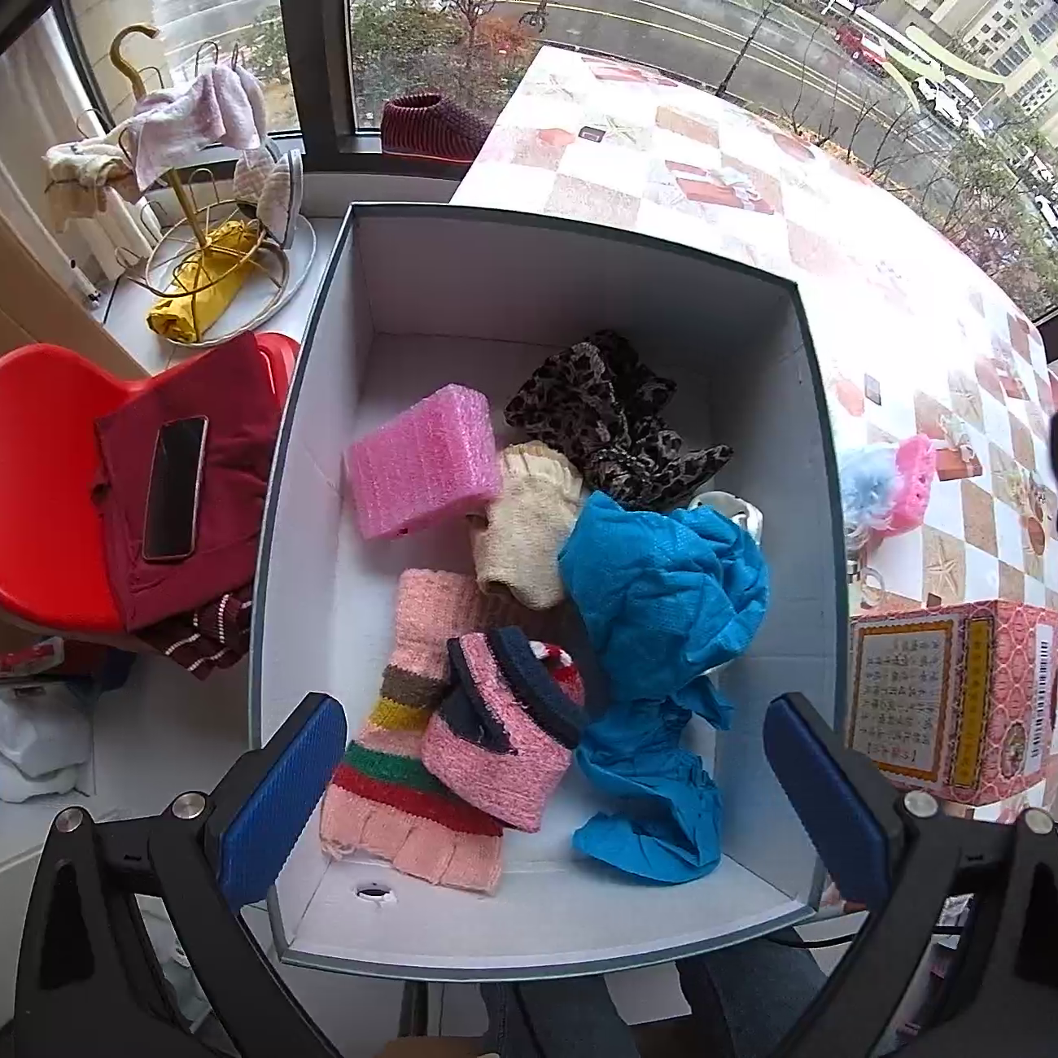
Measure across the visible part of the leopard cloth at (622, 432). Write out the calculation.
Real span ≈ 9.7 cm
Edge pixels: (543, 362), (694, 496)
Span in the image = sqrt((694 - 543)^2 + (496 - 362)^2) = 202 px
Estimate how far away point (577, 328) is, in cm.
24.4
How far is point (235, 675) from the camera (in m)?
0.687
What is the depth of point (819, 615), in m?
0.179
